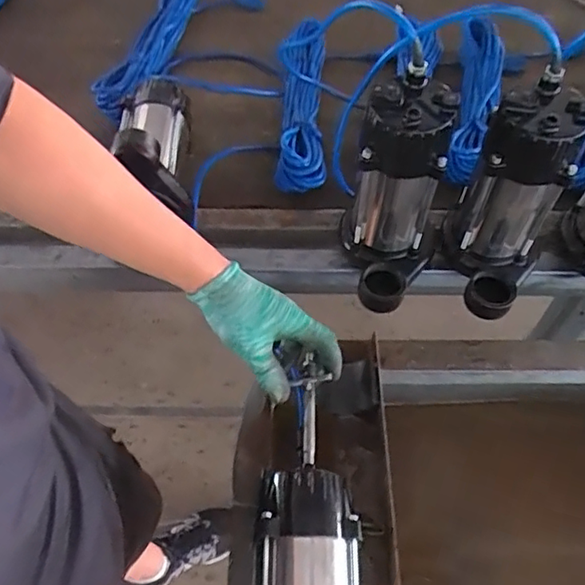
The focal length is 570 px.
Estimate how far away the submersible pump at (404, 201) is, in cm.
65.0
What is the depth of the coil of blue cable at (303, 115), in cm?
88.2
